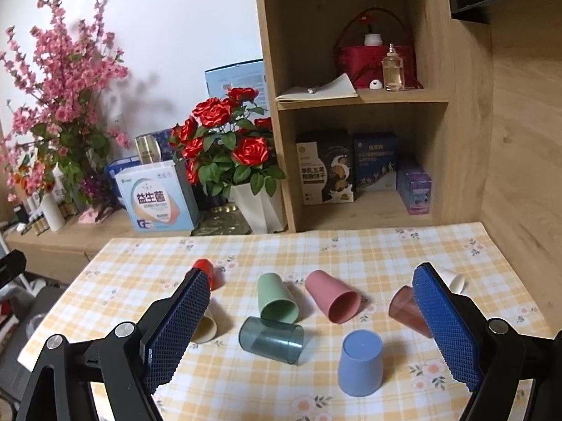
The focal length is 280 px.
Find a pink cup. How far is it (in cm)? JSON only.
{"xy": [333, 296], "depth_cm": 45.8}
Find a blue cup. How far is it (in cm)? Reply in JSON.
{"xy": [360, 362], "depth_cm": 30.4}
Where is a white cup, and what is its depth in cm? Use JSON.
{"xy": [453, 279], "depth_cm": 45.9}
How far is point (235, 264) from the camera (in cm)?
67.0
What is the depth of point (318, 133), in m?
0.942
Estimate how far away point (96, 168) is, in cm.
105.9
